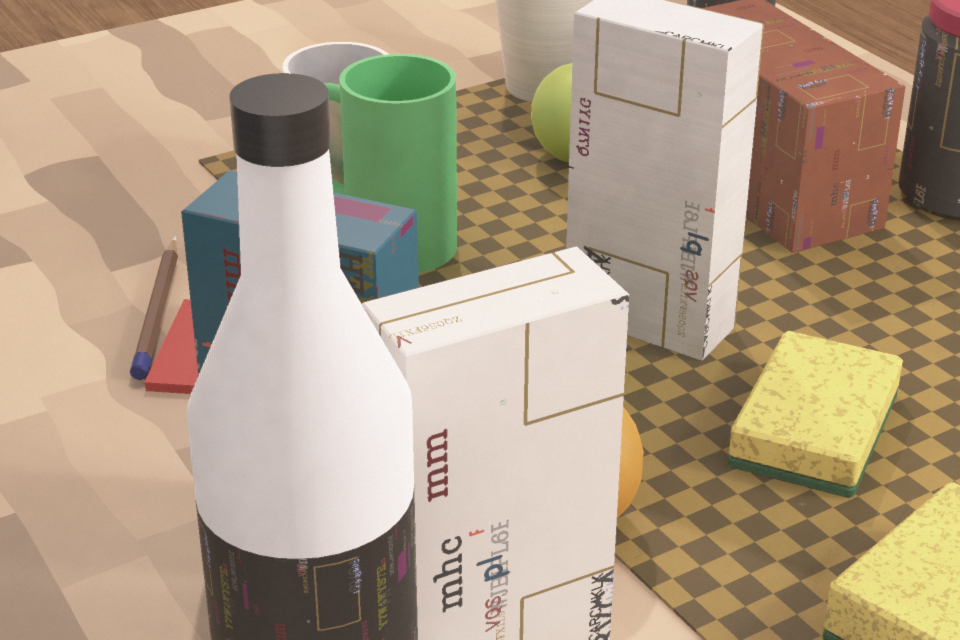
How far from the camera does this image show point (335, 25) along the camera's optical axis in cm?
132.6

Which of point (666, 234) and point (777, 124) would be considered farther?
point (777, 124)

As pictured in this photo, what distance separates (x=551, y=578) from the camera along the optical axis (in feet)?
2.327

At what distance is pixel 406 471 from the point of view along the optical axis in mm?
592

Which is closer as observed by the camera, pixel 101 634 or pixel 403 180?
pixel 101 634

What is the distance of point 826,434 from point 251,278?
385mm

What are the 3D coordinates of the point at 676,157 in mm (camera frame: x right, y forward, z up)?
(100, 887, 83)

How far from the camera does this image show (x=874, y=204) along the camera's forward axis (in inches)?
41.21

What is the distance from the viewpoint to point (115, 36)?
1.308 metres

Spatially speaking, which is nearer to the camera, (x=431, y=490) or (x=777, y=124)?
(x=431, y=490)

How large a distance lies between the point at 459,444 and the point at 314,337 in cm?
11.3

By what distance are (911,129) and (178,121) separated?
1.590ft

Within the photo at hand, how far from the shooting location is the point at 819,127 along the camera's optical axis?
0.995m

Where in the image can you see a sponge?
(815, 414)

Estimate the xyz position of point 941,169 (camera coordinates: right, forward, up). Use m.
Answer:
(0.278, 1.052, 0.091)

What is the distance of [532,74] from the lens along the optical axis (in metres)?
1.195

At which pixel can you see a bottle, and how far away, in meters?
(299, 408), 0.556 meters

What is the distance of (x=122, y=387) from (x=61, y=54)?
1.449 ft

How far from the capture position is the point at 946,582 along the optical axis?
741 mm
